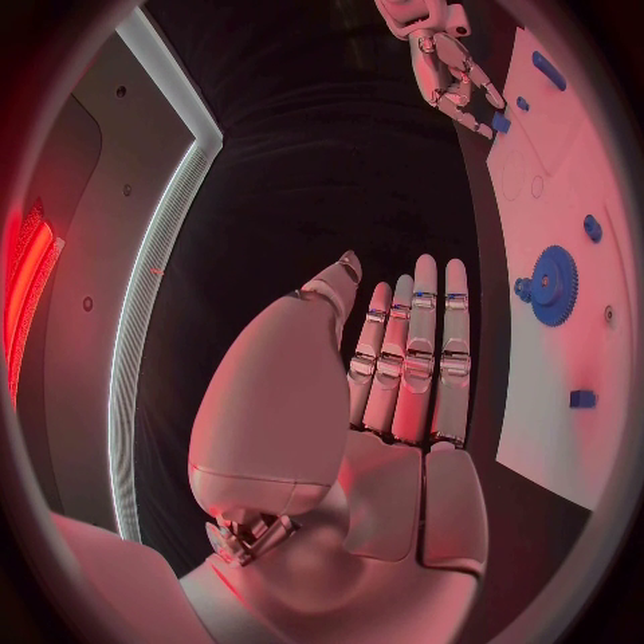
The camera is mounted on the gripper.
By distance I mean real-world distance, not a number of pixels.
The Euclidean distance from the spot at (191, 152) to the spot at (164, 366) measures 120.5 cm.
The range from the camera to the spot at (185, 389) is 70.1 cm.
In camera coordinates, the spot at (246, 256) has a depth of 77.0 cm.
